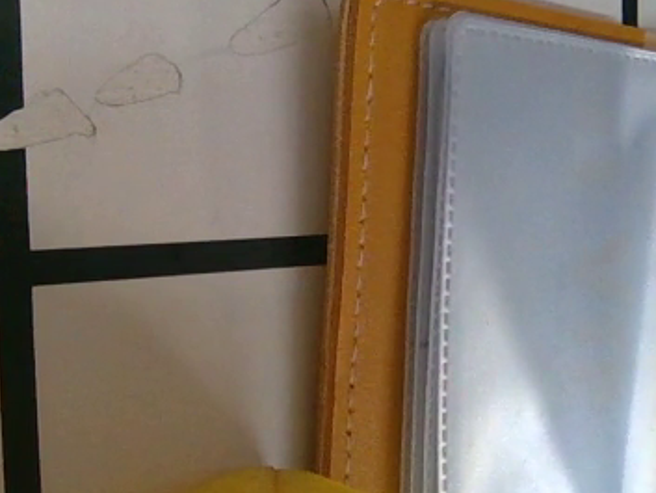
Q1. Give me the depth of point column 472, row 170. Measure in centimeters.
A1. 9.9 cm

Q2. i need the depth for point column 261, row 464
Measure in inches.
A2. 3.7 in

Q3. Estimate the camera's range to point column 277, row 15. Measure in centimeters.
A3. 9.3 cm

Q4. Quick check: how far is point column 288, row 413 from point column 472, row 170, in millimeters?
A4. 40 mm

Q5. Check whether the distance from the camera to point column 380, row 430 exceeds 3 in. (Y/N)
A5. Y

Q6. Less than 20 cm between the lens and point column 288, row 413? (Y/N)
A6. Y

